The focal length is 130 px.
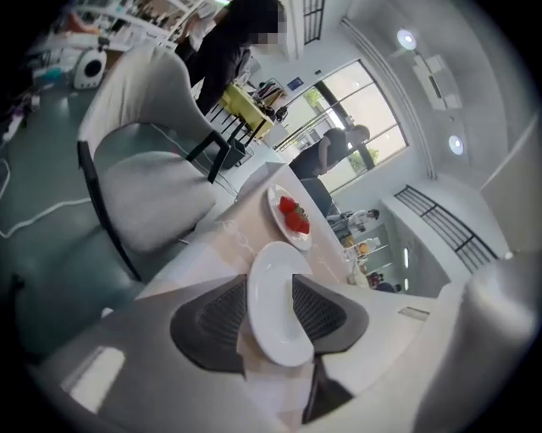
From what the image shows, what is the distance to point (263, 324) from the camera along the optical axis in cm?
10.0

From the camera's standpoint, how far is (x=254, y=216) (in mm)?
177

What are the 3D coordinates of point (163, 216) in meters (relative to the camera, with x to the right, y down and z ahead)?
(-0.316, 0.007, 0.309)

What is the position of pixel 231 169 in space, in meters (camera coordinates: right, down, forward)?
(-0.517, -0.570, 1.549)

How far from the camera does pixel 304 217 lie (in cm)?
24.2

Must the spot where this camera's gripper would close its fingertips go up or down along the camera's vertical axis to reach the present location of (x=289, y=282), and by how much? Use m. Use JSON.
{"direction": "down", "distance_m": 0.041}

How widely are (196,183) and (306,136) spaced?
4.225 meters

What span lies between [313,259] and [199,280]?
0.799 ft

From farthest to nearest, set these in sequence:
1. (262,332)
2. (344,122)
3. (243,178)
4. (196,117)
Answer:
(344,122) > (243,178) > (196,117) > (262,332)

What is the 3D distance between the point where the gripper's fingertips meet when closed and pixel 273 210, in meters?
0.114

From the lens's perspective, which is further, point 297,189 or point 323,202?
point 323,202

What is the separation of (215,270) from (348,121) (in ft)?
15.864

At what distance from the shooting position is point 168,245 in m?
0.311

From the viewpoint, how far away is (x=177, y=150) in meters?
0.989

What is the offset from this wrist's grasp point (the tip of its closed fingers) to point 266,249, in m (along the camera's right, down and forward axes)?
(-0.015, -0.011, 0.039)

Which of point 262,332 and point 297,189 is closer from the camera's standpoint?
point 262,332

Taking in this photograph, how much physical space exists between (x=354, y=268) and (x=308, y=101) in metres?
4.528

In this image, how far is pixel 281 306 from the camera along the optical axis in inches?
5.08

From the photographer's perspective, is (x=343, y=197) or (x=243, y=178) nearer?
(x=243, y=178)

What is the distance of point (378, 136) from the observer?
9.935 feet

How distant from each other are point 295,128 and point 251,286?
4.539m

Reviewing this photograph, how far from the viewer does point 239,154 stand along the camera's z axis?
1371 mm

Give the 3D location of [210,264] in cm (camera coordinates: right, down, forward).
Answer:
(-5.1, 4.2, 9.7)

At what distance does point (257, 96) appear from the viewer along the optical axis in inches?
43.63

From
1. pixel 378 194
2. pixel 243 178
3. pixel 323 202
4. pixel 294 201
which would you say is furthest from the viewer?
pixel 378 194

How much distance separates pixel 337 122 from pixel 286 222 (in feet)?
15.178

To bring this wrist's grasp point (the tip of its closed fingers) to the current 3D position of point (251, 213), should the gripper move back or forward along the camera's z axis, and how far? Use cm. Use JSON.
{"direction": "forward", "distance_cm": 6.6}
